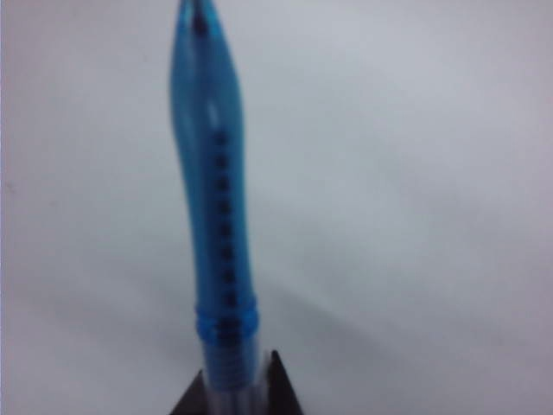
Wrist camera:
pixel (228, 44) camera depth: 15.3 centimetres
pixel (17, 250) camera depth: 16.9 centimetres
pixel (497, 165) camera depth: 15.2 centimetres
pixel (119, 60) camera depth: 15.6 centimetres
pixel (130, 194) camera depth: 16.5 centimetres
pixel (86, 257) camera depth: 17.1 centimetres
